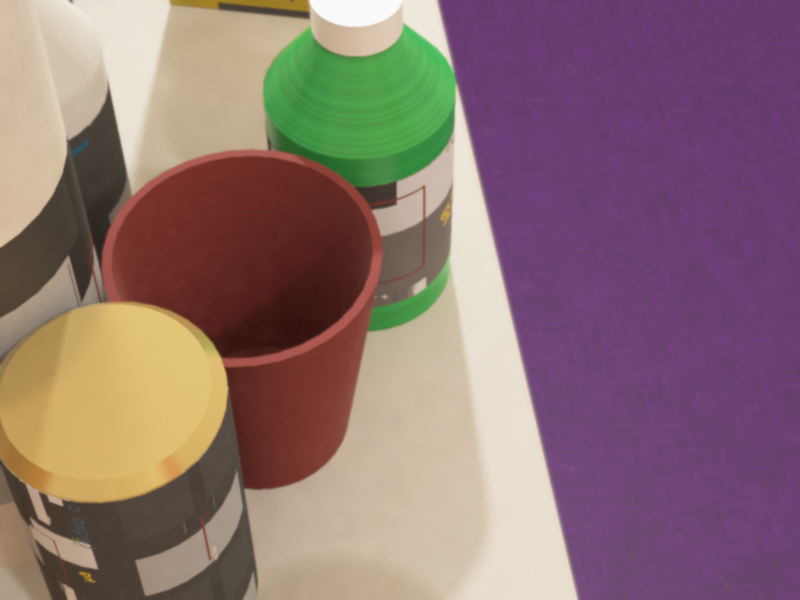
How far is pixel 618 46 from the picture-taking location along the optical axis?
1810mm

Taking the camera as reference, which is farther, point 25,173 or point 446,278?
point 446,278

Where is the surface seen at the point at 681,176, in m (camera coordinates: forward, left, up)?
(1.690, -0.296, 0.130)

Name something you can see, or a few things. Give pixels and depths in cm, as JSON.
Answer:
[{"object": "bottle", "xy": [375, 136], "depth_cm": 52.4}]

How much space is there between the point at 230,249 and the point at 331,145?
0.058m

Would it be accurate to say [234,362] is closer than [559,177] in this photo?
Yes

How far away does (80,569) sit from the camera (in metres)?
0.456

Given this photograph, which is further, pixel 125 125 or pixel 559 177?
pixel 559 177

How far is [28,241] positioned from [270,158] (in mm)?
115

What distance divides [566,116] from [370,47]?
1252 millimetres

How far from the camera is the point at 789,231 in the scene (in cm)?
164.4

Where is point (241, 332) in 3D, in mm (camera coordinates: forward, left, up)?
(586, 58, -12)

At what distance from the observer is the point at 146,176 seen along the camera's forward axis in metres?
0.650

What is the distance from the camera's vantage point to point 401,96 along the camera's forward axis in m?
0.524

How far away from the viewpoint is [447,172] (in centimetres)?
56.1

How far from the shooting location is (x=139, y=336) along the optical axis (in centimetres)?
45.0

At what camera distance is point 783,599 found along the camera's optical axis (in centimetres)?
139.2

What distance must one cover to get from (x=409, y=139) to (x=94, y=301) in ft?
0.383
